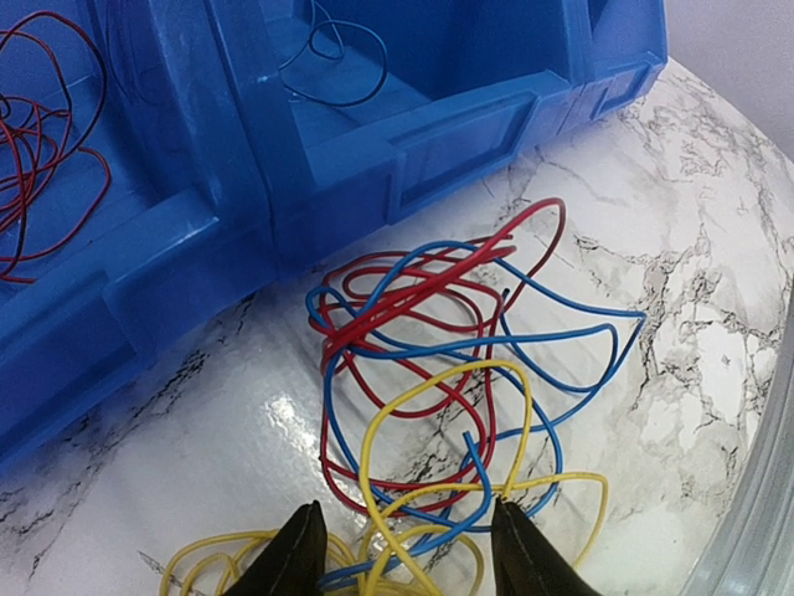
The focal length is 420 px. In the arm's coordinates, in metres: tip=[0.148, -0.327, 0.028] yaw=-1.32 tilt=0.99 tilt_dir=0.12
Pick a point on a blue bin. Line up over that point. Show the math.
Blue bin: at (243, 179)
Where the gripper would land: (396, 526)
Offset right in the image ~ -0.043 m
Offset up in the image ~ 0.062 m
Image right, in the arm's axes = (cos(yaw), sin(yaw)) = (cos(-1.32), sin(-1.32)) = (0.248, -0.969)
Image up, in the arm's axes = (-sin(yaw), cos(yaw)) = (0.969, 0.248)
Move = offset right * image right + offset up * image up = -0.043 * (0.248, -0.969) + 0.062 * (0.969, 0.248) = (0.049, 0.057) m
Target = tip + move = (0.148, -0.327) + (0.049, 0.057) = (0.197, -0.270) m
Length of the move = sqrt(0.049**2 + 0.057**2) = 0.075 m
Lined up before the move (within 0.02 m)? 0.075 >= 0.02, so no
